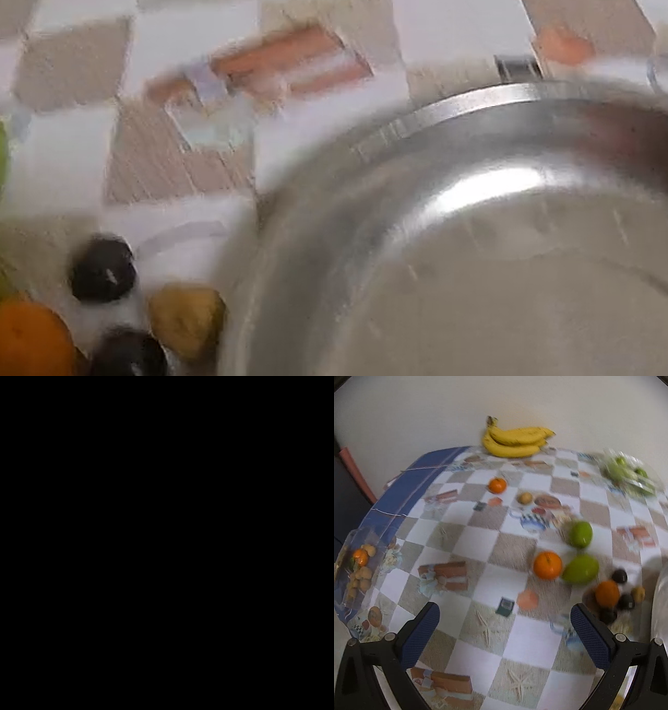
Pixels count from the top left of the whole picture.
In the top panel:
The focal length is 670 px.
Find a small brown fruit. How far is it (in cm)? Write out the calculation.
Position in the image: (187, 319)
Opposite edges: (185, 283), (185, 360)
Span in pixels = 360 - 283 = 77 px
True span ≈ 2.6 cm
Distance from the camera = focal length * true span / span in pixels = 670 * 2.6 / 77 = 22.6 cm
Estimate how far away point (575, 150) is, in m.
0.251
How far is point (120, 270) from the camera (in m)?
0.235
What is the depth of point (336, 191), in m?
0.228
